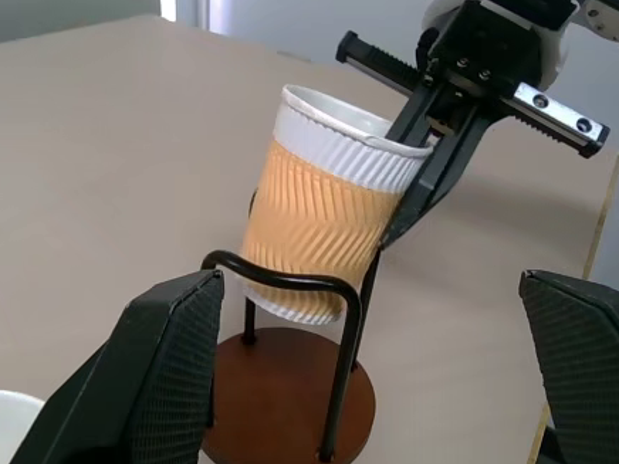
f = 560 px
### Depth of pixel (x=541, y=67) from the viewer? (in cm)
24 centimeters

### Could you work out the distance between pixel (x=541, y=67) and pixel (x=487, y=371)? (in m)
0.18 meters

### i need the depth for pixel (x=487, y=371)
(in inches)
13 inches

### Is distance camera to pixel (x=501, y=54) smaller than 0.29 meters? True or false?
true

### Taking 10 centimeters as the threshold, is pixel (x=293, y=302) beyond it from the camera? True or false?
true

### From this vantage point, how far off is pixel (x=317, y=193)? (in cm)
22 centimeters

